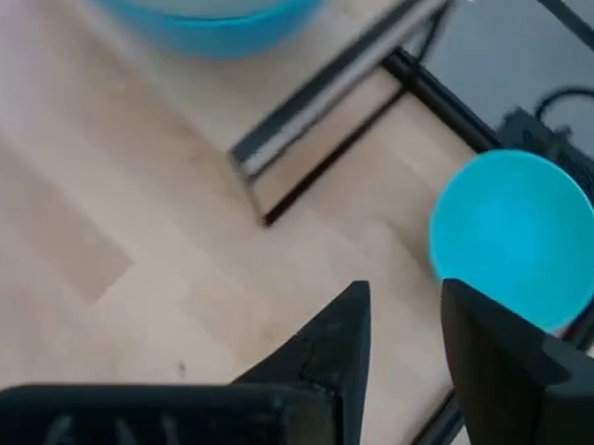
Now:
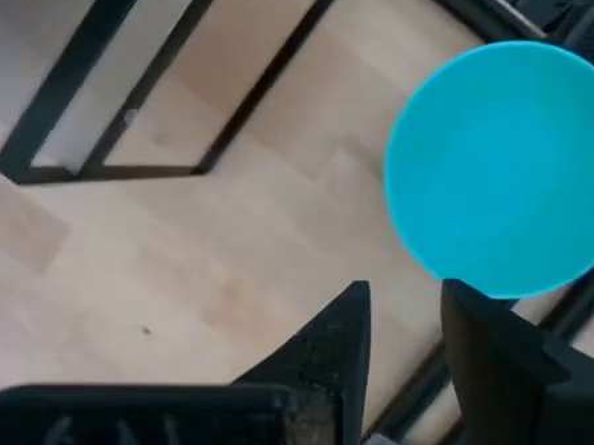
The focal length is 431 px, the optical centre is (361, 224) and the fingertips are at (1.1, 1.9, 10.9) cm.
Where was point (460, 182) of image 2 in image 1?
[473, 253]
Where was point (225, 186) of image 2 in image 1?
[279, 240]
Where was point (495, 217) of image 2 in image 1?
[496, 281]
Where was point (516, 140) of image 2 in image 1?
[512, 225]
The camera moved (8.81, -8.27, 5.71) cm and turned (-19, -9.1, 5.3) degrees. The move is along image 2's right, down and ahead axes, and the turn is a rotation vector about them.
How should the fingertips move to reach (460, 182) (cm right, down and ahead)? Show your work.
In image 1: (473, 253)
Lens distortion: small
Without the rotation = (473, 253) rotated by (19, 9.1, -5.3) degrees = (552, 89)
Shift in y = 89 - 182 = -93 px
Pixels from centre = 89 - 224 = -135 px
Depth = (focal length × move down - pixels from centre × move ahead) / shift = (431 × (-8.27) - (-135) × 5.71) / (-93) = (-3564.37 - (-770.85)) / (-93) = -2793.52 / (-93) = 30.0 cm
Right of the camera = (x - centre x) × depth / focal length = (460 - 361) × 30.0 / 431 = 6.9 cm
Down from the camera = (y - centre y) × depth / focal length = (182 - 224) × 30.0 / 431 = -2.9 cm
From the fingertips = (right, down, depth) - fingertips = (6.9, -2.9, 30.0) - (1.1, 1.9, 10.9) = (5.8, -4.8, 19.1) cm
Would the fingertips close on that exact spot? no
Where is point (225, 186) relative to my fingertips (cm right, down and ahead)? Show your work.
In image 1: (279, 240)
Lens distortion: small
Without the rotation = (279, 240) rotated by (19, 9.1, -5.3) degrees = (342, 99)
Shift in x = 342 - 225 = 117 px
Pixels from centre = 342 - 361 = -19 px
Depth = (focal length × move right - pixels from centre × move ahead) / shift = (431 × 8.81 - (-19) × 5.71) / 117 = (3797.11 - (-108.49)) / 117 = 3905.6 / 117 = 33.4 cm
Right of the camera = (x - centre x) × depth / focal length = (225 - 361) × 33.4 / 431 = -10.5 cm
Down from the camera = (y - centre y) × depth / focal length = (186 - 224) × 33.4 / 431 = -2.9 cm
From the fingertips = (right, down, depth) - fingertips = (-10.5, -2.9, 33.4) - (1.1, 1.9, 10.9) = (-11.6, -4.8, 22.5) cm
Would the fingertips close on that exact spot? no
